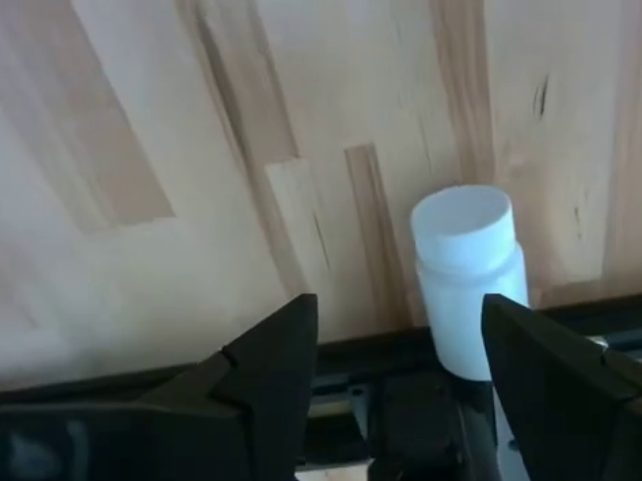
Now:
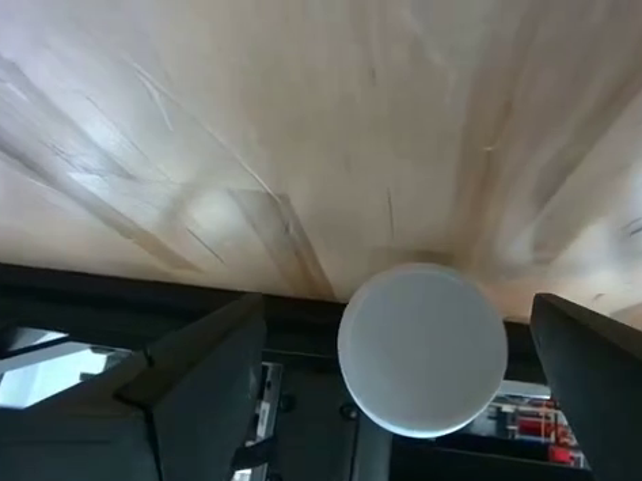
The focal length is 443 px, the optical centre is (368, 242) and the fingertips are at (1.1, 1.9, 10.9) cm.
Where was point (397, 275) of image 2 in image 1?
[429, 199]
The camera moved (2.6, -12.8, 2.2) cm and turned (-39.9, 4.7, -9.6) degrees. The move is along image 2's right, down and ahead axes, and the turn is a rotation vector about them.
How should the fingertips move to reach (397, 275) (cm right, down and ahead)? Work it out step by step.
In image 1: (429, 199)
Lens distortion: small
With the camera's turn undone = (429, 199) rotated by (39.9, -4.7, 9.6) degrees = (450, -188)
Parallax in y = -188 - 275 = -463 px
Pixels from centre = -188 - 242 = -430 px
Depth = (focal length × move down - pixels from centre × move ahead) / parallax = (443 × (-12.8) - (-430) × 2.2) / (-463) = (-5670.4 - (-946)) / (-463) = -4724.4 / (-463) = 10.2 cm
Right of the camera = (x - centre x) × depth / focal length = (397 - 368) × 10.2 / 443 = 0.7 cm
Down from the camera = (y - centre y) × depth / focal length = (275 - 242) × 10.2 / 443 = 0.8 cm
Offset = (right, down, depth) - fingertips = (0.7, 0.8, 10.2) - (1.1, 1.9, 10.9) = (-0.4, -1.1, -0.7) cm
Between the fingers? maybe
